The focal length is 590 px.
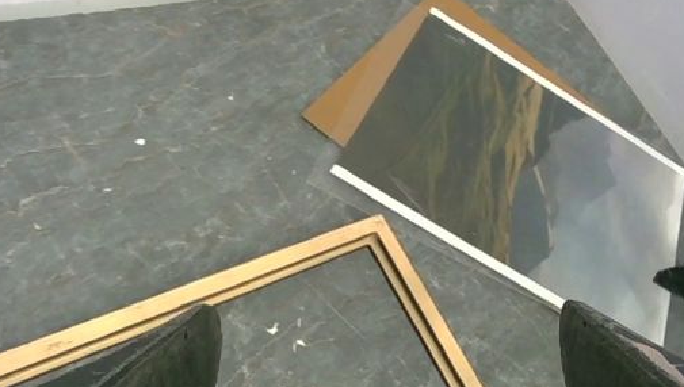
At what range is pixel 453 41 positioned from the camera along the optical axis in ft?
2.35

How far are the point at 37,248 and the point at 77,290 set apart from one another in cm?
4.5

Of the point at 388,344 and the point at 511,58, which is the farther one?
the point at 511,58

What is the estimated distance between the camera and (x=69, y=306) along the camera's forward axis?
446 millimetres

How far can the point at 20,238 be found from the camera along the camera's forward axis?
0.46 meters

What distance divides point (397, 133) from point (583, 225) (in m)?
0.23

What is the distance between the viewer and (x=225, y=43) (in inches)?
24.20

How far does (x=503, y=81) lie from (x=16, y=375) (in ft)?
1.89

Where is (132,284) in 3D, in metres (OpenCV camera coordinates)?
(-0.162, 0.072, 0.467)

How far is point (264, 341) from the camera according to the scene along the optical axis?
1.549ft

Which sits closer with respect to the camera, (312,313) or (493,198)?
(312,313)

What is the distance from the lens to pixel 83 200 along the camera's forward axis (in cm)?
49.1

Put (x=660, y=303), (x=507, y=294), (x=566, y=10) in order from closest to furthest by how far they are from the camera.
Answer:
(x=507, y=294)
(x=660, y=303)
(x=566, y=10)

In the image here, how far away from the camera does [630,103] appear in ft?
2.54

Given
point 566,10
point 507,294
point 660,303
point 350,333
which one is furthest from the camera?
point 566,10

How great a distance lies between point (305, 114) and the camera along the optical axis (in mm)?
596

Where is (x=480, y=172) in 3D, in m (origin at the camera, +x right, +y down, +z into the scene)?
(0.150, -0.022, 0.625)

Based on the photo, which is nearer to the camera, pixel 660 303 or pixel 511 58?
pixel 660 303

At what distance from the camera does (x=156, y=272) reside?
477 millimetres

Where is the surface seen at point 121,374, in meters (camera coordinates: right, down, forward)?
(-0.036, 0.030, 0.098)

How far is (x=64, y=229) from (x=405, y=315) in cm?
28.8

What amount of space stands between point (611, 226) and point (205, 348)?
0.61 m

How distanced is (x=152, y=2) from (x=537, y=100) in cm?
44.3
